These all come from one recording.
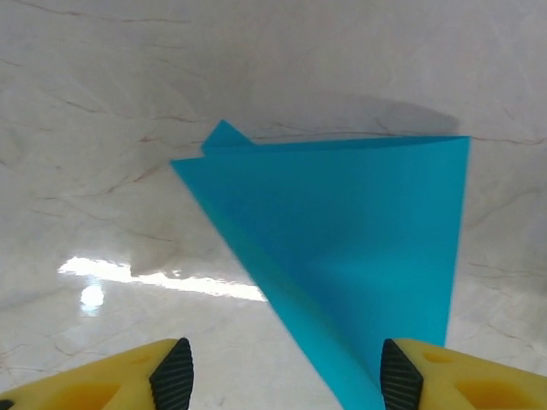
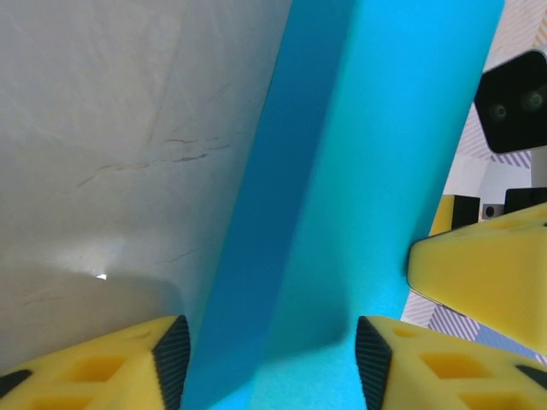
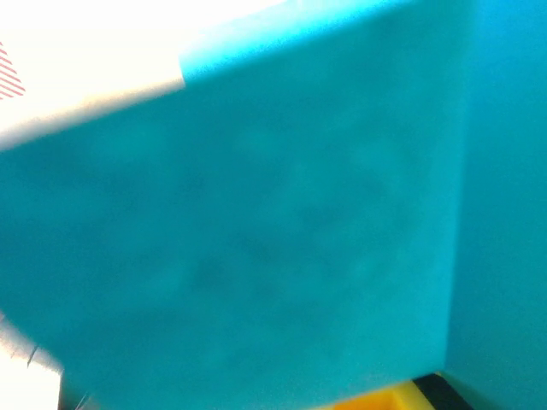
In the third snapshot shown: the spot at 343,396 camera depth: 5.6 cm.
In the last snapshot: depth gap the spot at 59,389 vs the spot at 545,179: 6.4 cm.
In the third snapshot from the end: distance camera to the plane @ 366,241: 12.6 cm.
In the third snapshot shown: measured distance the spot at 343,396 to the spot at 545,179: 4.4 cm.
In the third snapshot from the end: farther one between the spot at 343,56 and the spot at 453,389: The spot at 343,56.
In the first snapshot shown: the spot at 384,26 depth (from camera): 11.5 cm.
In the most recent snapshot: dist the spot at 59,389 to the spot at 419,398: 10.0 cm.
